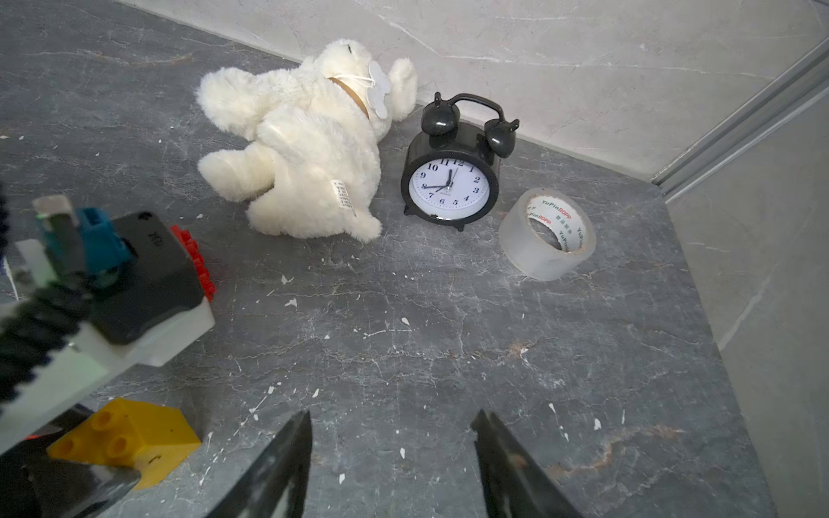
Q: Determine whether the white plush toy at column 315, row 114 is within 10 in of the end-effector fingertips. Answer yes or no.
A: Yes
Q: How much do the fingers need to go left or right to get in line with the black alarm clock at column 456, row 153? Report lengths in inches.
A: Right 1.9 in
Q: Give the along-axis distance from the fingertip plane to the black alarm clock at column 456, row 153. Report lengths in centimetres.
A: 21.5 cm
